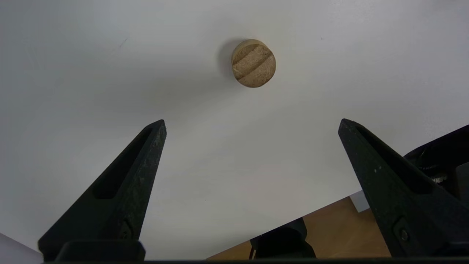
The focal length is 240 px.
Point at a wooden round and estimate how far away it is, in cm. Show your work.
Location: (253, 59)
Edge pixels: (236, 47), (268, 80)
Span in the image = √((268 - 236)² + (80 - 47)²) = 46 px
Actual span ≈ 3.3 cm
Depth = focal length · actual span / span in the image = 240 · 3.3 / 46 = 17.2 cm
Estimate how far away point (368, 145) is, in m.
0.099
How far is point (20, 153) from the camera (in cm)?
22.6
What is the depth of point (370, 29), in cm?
18.3
